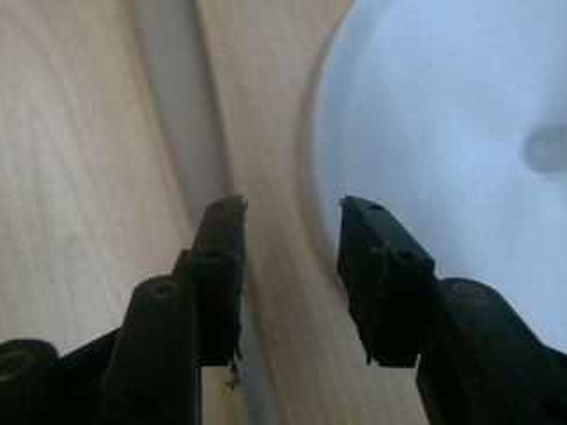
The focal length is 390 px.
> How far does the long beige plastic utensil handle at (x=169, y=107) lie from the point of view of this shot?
It's roughly 150 millimeters from the lens.
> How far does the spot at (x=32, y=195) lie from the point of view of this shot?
It's roughly 138 millimeters from the lens.
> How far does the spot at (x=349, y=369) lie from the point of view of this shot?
It's roughly 167 millimeters from the lens.
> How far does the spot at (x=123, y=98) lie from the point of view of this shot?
It's roughly 146 millimeters from the lens.
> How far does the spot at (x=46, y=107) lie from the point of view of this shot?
It's roughly 140 millimeters from the lens.
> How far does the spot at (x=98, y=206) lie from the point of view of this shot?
It's roughly 144 millimeters from the lens.
